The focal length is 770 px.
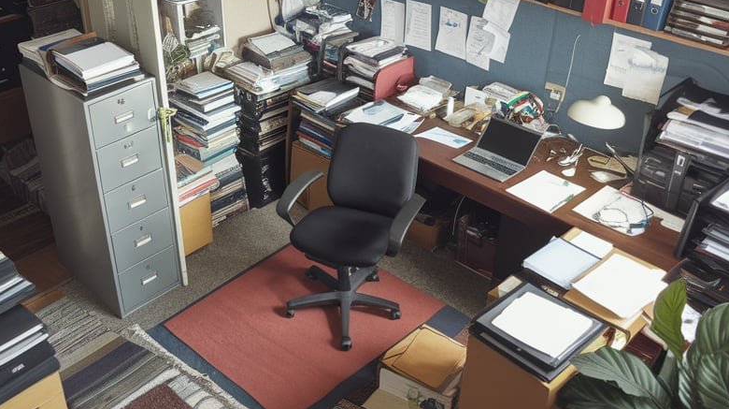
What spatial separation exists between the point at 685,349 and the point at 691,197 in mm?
1042

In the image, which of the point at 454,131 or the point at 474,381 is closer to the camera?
the point at 474,381

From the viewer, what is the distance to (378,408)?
3.40 metres

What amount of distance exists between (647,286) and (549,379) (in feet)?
2.19

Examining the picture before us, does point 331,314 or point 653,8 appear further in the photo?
point 331,314

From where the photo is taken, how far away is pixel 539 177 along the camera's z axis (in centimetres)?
380

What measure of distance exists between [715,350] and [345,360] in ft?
5.74

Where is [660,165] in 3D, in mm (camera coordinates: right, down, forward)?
(1281, -176, 3489)

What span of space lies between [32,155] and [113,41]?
153cm

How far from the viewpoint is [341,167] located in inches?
149

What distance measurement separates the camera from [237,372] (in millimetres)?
3608

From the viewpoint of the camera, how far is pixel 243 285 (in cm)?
411

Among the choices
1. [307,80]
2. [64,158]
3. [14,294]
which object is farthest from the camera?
[307,80]

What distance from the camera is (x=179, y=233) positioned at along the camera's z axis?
396 centimetres

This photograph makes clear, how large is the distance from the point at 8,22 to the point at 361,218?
2.70m

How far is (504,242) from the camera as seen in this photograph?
13.1 ft

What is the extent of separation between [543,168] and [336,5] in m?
1.75

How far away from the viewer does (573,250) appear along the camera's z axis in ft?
10.8

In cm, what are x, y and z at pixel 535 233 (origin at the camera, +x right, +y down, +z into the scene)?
(82, 14, 383)

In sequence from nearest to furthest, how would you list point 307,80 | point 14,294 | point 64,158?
1. point 14,294
2. point 64,158
3. point 307,80

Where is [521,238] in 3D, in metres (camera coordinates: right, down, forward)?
(0.77, 0.16, 3.90)

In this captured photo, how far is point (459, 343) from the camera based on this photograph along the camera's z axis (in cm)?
367

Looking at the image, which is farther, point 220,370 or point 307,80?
point 307,80
